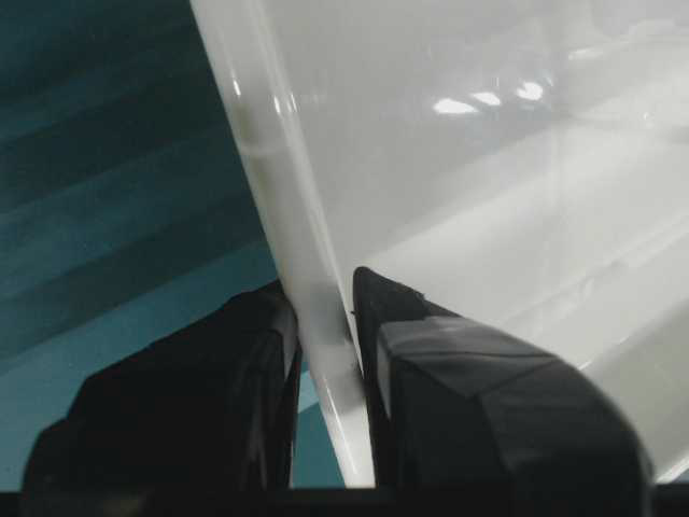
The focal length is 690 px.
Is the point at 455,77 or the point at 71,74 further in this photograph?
the point at 455,77

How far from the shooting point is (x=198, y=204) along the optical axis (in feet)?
0.50

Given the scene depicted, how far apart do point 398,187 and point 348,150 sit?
0.060 ft

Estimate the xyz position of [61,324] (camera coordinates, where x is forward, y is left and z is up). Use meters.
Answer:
(0.149, 0.059, -0.015)

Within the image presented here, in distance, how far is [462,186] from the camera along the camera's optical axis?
19.3cm

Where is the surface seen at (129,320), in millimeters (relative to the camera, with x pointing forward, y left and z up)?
(155, 46, -15)

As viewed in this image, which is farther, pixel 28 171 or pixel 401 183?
pixel 401 183

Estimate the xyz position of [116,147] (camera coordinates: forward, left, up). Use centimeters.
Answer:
(13.9, 4.4, 2.2)

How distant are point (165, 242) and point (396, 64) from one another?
75 mm

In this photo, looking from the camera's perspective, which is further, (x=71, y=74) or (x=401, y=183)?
(x=401, y=183)

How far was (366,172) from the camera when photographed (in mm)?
182

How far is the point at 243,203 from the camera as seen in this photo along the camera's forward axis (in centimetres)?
15.6

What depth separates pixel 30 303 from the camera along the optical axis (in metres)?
0.14

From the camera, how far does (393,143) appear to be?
0.18 meters

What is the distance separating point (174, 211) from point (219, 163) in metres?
0.01

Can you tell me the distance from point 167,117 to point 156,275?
0.04 meters

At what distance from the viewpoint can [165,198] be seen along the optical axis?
14.8 cm

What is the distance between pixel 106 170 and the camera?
14.0cm

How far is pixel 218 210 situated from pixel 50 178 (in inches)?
1.41

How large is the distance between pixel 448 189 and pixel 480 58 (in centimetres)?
3.6

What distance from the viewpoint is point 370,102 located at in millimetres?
177
